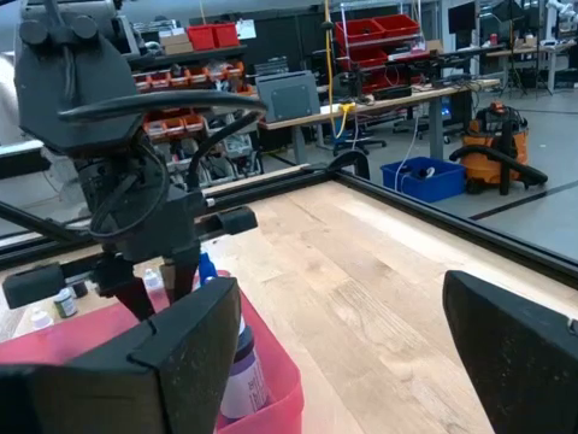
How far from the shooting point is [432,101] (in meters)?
2.79

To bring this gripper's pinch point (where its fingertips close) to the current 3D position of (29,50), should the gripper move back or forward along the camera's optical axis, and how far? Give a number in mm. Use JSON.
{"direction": "forward", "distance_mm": 92}

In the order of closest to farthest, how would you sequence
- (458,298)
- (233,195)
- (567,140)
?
(458,298) < (233,195) < (567,140)

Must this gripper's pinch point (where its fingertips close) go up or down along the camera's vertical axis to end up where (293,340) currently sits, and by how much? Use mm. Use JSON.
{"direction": "down", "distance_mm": 94}

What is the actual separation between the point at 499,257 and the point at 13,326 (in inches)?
22.26

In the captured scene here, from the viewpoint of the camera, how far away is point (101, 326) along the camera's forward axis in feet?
1.18

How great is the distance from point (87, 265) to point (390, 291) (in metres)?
0.28

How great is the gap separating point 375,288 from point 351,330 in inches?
2.88

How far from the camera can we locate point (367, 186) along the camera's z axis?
0.69 metres

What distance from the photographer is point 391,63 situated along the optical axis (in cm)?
328.2

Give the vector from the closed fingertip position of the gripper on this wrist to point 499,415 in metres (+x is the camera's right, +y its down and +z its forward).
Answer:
(0.029, 0.023, -0.029)

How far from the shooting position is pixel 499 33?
13.404ft

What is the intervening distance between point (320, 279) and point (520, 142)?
8.724ft

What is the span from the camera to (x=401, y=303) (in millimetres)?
379

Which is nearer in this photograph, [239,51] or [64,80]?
[64,80]

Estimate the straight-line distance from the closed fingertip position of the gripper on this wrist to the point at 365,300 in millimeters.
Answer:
299

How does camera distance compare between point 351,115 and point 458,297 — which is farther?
point 351,115

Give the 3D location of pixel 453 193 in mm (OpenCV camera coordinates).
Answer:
(1136, -162, 2635)

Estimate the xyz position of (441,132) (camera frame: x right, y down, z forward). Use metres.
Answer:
(1.157, -0.643, 2.899)

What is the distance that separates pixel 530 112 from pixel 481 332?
5.38 m

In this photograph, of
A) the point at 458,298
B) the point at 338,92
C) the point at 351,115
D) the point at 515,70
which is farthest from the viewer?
the point at 515,70

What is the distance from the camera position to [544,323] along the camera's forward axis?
0.07 m

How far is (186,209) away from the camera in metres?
0.25

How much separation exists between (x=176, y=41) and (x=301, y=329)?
2.04 m

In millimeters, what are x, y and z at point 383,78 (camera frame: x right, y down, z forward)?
(816, -1185, 3313)

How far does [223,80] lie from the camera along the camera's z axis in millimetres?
2109

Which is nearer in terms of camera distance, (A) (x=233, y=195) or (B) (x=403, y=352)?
(B) (x=403, y=352)
